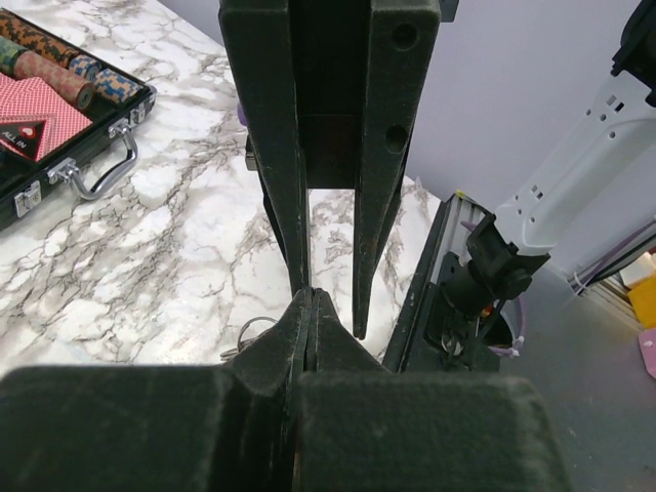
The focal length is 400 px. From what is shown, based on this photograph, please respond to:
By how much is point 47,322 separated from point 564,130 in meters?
0.762

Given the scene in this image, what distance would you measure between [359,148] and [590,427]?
0.588m

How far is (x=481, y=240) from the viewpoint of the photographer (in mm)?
494

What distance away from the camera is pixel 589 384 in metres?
0.601

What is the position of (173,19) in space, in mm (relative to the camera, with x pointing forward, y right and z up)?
(740, -293, 430)

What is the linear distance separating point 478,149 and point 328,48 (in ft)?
2.244

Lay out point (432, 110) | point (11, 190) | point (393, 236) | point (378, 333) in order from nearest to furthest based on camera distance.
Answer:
point (11, 190) < point (378, 333) < point (393, 236) < point (432, 110)

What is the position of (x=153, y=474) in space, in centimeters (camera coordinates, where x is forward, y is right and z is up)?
(2.9, -1.3, -1.6)

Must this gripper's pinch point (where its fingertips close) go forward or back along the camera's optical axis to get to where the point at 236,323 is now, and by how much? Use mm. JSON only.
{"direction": "forward", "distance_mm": 247}

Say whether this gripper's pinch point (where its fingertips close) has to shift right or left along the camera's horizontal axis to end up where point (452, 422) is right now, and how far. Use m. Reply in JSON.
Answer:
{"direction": "right", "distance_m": 0.016}

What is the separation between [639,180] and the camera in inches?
25.82

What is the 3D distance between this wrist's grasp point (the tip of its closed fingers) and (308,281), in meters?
0.014

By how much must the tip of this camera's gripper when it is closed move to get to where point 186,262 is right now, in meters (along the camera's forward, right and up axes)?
(0.265, -0.143, 0.006)

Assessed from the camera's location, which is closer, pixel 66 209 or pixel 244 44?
pixel 244 44

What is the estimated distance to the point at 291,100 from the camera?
134 millimetres

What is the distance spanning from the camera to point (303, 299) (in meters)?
0.134

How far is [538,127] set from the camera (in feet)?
2.249

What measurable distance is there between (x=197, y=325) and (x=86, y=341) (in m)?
0.090

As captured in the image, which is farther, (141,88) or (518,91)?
(518,91)

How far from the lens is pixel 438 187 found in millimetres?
816

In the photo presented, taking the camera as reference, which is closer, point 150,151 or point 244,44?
point 244,44

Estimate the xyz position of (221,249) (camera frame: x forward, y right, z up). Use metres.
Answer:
(0.447, -0.121, 0.001)

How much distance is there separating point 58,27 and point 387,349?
25.09 inches

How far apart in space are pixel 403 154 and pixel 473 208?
0.708 metres

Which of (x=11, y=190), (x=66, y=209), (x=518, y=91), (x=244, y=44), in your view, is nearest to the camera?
(x=244, y=44)

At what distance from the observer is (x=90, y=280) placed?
0.356 m

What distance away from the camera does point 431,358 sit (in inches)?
19.22
